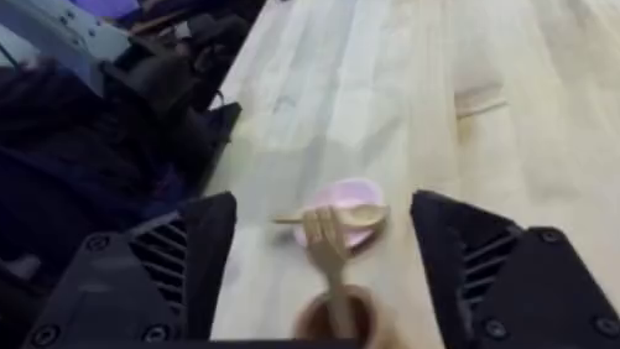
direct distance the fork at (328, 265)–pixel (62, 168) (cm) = 124.4
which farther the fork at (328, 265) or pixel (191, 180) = pixel (191, 180)
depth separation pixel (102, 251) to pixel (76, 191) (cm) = 115.6
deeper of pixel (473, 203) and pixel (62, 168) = pixel (62, 168)
